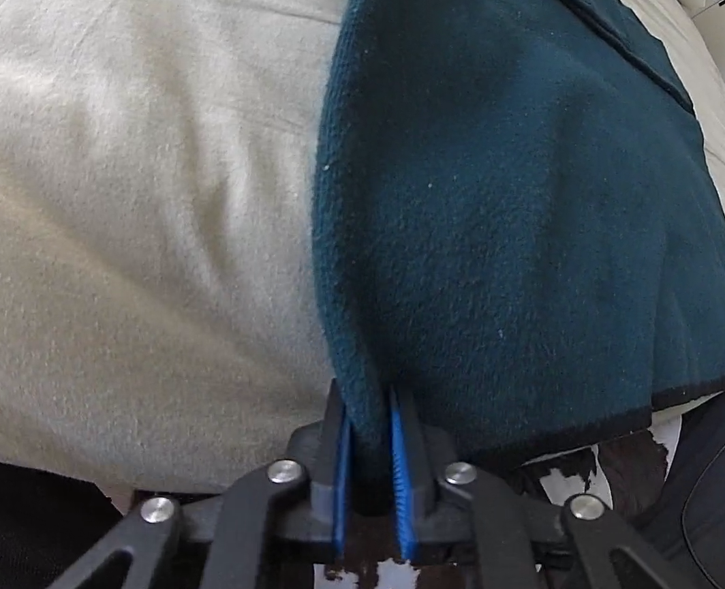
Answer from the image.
Which sits in front relative to the camera, the point at (625, 294) or the point at (112, 41)? Answer: The point at (112, 41)
Which is further into the scene, the point at (453, 64) or the point at (242, 202)? Answer: The point at (453, 64)
Tell me the distance from the viewpoint to the point at (41, 168). Answer: 0.091 meters
What's the depth of the point at (612, 114) in this frame? Answer: 0.236 meters
Need depth of the point at (291, 131) from the camera. Answer: 0.132 meters
